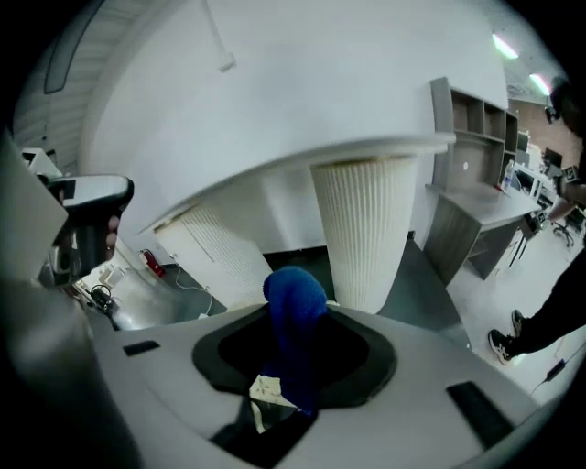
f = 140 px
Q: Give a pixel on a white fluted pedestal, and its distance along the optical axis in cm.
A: column 366, row 229, 33.8 centimeters
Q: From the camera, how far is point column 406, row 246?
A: 86.9 centimeters
